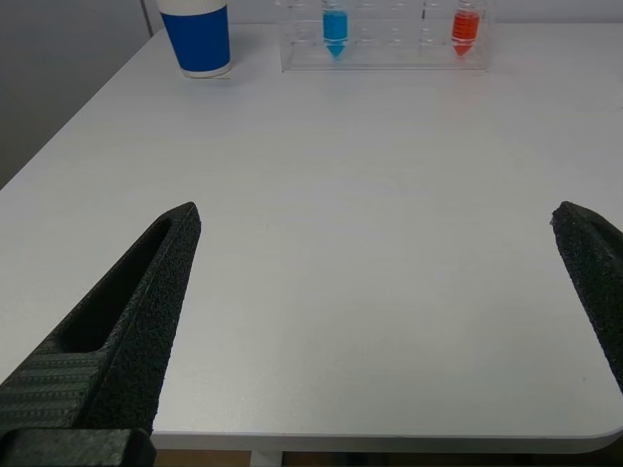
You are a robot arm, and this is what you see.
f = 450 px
Input: Give me the difference in range between the spot at 370,176 and the spot at 37,261, the first being farther.
Output: roughly 48 millimeters
Input: What depth would a depth sensor at the camera report for the spot at 157,103?
Output: roughly 481 millimeters
Input: Kindly provide the distance between the spot at 346,407 and the spot at 370,176.
Output: roughly 194 millimeters
